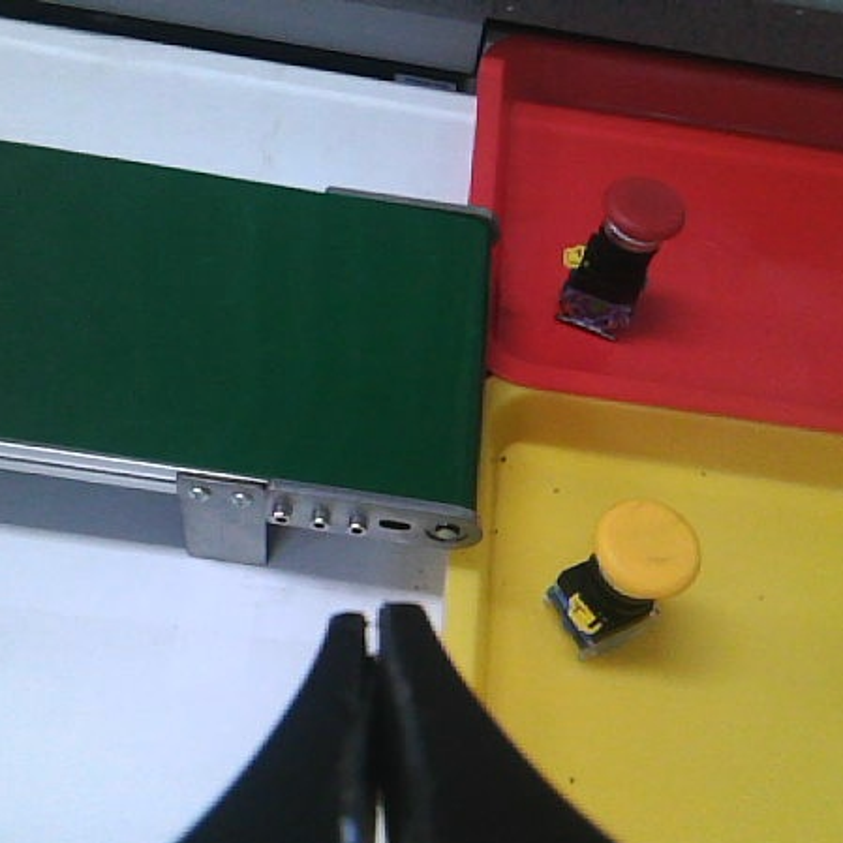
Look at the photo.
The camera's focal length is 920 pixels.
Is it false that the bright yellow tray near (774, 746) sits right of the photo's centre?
no
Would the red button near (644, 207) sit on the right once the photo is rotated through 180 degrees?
no
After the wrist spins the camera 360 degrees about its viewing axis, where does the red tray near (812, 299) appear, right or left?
right
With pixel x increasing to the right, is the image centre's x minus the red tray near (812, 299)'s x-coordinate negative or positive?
negative
